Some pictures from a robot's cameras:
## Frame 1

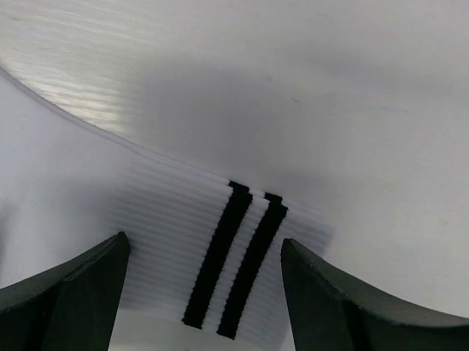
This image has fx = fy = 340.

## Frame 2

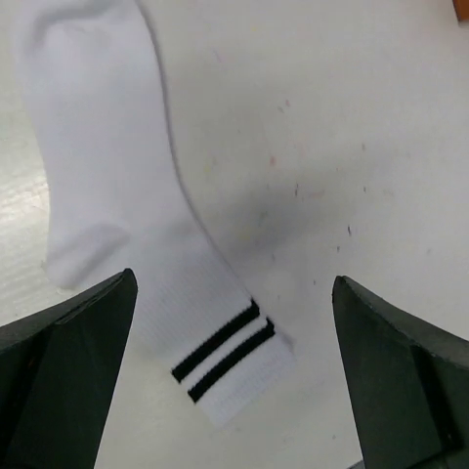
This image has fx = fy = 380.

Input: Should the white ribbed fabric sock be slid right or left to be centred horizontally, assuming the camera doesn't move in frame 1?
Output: right
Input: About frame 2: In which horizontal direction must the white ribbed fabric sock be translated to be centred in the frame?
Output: right
